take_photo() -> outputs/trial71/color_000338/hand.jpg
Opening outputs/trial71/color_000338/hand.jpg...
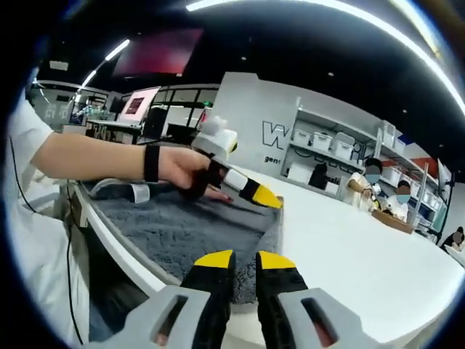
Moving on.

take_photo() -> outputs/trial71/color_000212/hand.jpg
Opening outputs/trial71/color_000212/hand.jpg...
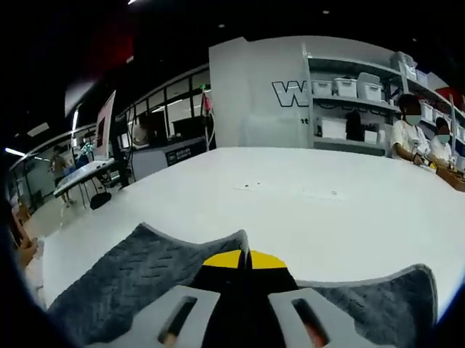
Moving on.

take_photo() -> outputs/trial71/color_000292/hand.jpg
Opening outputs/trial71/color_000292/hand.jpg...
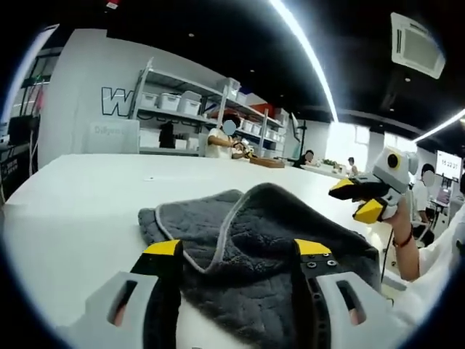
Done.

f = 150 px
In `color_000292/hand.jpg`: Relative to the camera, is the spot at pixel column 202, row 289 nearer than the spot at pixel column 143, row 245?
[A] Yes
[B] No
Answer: [A]
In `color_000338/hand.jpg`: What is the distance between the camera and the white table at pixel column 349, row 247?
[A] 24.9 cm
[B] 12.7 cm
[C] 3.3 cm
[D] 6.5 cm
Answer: [A]
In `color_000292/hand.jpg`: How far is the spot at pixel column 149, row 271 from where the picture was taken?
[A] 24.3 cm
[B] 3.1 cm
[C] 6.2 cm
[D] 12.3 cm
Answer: [C]
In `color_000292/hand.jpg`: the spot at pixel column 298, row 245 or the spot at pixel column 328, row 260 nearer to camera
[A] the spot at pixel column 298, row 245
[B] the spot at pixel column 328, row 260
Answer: [B]
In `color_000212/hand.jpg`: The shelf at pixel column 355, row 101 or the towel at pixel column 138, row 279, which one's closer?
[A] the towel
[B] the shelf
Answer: [A]
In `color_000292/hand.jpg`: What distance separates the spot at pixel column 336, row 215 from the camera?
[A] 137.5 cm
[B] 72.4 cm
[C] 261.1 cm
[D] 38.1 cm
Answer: [D]
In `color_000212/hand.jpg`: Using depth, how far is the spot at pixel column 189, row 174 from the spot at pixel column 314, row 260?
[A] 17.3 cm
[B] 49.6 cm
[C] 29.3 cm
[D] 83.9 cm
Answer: [B]
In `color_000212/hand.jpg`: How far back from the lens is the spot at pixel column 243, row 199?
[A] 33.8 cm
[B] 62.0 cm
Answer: [A]
